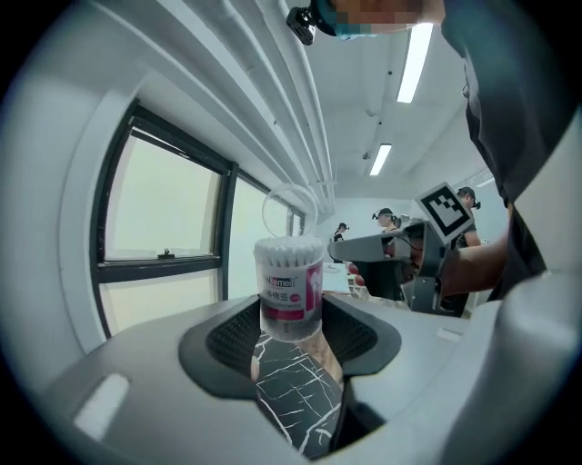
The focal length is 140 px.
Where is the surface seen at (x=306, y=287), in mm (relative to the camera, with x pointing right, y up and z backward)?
(12, -42, -93)

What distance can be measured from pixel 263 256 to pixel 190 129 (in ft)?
3.576

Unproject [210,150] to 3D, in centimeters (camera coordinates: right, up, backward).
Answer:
(-63.3, 62.5, -90.5)

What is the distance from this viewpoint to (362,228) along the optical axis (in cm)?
386.3

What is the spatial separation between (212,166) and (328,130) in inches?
94.94

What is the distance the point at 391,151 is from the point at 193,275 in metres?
4.312

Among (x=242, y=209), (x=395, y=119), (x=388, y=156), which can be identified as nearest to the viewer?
(x=242, y=209)

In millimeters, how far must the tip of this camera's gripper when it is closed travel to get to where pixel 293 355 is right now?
496

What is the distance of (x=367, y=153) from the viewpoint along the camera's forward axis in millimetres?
2547

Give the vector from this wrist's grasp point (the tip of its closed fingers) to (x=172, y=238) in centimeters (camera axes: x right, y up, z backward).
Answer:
(-80.4, -0.9, -64.4)

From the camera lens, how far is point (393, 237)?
13.5 cm

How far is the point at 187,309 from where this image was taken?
0.813 m

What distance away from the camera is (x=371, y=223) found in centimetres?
378.9

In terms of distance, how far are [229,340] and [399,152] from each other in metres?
4.207

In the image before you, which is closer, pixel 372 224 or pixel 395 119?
pixel 395 119

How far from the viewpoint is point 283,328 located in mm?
95

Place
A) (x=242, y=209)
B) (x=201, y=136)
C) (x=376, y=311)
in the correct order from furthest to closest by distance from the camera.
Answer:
(x=242, y=209), (x=201, y=136), (x=376, y=311)

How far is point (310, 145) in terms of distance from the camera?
4.236 ft

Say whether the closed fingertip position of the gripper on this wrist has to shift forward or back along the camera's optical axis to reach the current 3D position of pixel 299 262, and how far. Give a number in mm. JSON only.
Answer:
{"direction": "back", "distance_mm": 20}

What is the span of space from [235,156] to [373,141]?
2.902 meters

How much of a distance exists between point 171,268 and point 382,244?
1.042 meters

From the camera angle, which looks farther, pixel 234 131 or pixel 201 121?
pixel 234 131

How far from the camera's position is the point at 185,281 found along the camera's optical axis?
819mm

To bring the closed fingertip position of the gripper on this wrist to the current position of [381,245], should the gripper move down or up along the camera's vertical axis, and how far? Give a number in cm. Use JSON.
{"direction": "up", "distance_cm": 3.4}

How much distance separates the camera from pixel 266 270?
9.4cm

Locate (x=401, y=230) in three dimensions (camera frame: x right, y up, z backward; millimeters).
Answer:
(125, -1, -131)

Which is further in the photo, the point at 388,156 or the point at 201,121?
the point at 388,156
